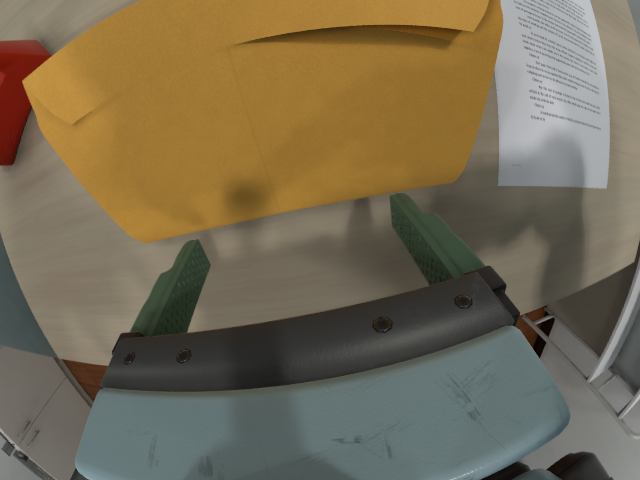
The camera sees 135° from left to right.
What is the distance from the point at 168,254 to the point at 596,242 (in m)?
0.500

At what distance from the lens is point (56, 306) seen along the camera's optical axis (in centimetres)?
22.3

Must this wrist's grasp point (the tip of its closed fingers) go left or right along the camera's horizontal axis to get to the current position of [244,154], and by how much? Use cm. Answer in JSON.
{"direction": "left", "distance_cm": 2.9}

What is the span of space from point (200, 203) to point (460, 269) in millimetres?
150

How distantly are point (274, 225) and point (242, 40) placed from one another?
0.437 ft

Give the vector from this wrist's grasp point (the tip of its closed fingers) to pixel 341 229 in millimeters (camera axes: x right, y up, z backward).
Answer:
(31, 3, -56)

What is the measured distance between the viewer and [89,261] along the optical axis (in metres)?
0.205

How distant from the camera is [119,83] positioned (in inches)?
3.56

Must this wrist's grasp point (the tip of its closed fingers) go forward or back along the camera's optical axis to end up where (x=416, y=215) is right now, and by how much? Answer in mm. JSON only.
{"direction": "back", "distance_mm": 32}

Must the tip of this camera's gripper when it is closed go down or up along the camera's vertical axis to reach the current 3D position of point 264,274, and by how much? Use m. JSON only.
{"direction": "down", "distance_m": 0.033}

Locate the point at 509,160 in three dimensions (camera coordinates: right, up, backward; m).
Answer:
(0.166, 0.070, -0.192)

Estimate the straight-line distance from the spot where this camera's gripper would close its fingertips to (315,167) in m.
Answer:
0.042

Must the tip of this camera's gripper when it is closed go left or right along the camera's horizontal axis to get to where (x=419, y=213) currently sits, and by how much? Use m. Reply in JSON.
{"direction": "right", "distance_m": 0.061}

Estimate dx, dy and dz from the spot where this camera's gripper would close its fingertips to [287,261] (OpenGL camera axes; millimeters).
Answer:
(-11, -22, -62)

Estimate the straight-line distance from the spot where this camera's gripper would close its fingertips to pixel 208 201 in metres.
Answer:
0.061

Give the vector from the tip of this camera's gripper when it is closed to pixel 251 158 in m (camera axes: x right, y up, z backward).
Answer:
(-0.026, 0.043, 0.000)

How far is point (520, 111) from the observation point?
0.177m

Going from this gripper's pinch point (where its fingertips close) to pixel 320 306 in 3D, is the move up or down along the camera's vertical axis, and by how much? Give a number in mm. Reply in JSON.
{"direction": "down", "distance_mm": 62}

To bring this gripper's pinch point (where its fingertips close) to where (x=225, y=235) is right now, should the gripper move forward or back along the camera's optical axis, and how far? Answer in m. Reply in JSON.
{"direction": "forward", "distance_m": 0.053}

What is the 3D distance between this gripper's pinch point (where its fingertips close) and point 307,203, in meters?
0.041
